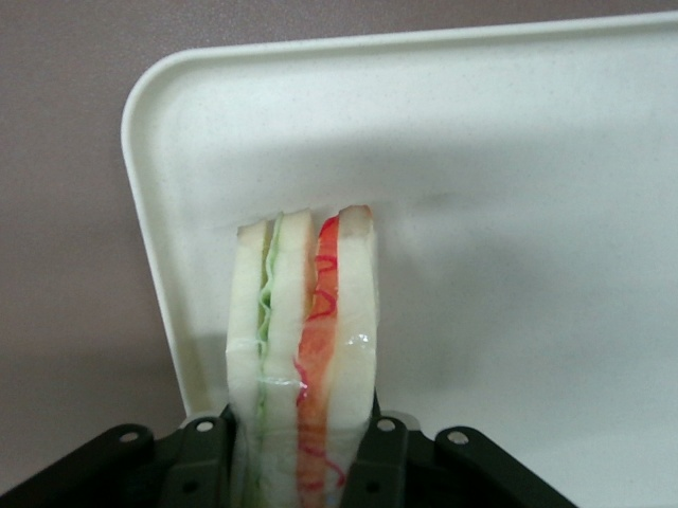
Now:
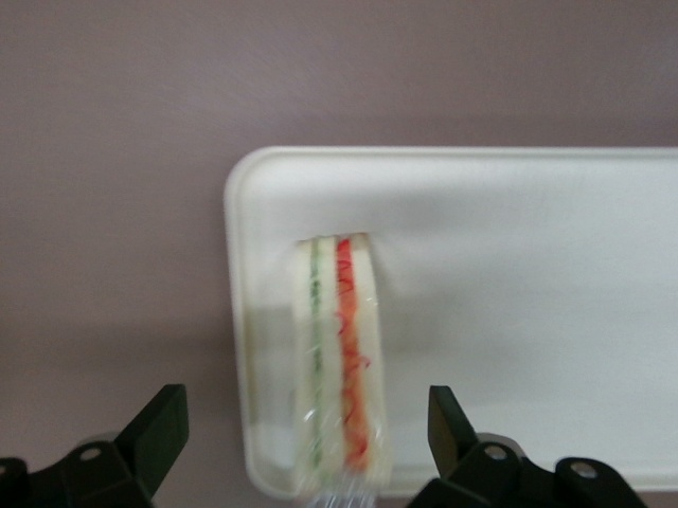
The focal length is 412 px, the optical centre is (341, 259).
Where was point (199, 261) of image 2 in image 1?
[101, 255]
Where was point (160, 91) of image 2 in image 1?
out of view
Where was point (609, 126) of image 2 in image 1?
out of view
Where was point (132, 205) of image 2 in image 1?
out of view
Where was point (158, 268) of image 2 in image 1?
[40, 268]
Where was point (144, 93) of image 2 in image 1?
out of view
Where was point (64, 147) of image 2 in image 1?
out of view
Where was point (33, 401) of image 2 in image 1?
out of view
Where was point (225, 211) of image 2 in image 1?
[128, 171]
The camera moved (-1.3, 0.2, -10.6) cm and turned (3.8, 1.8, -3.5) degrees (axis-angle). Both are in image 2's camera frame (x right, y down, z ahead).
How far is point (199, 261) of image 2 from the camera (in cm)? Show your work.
Match in image 1: (101, 255)
Lens distortion: small
With the camera's turn undone = (101, 255) rotated by (-3.8, -1.8, 3.5) degrees = (83, 267)
Shift in x = 83 - 199 = -116 px
Pixels from centre = 83 - 341 = -258 px
Depth = (focal length * move right - pixels from centre * move ahead) / shift = (412 * (-1.3) - (-258) * (-10.6)) / (-116) = (-535.6 - 2734.8) / (-116) = -3270.4 / (-116) = 28.2 cm
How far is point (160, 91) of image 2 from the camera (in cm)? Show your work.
Match in image 1: out of view, so can't triangulate
Estimated depth ~ 25.3 cm
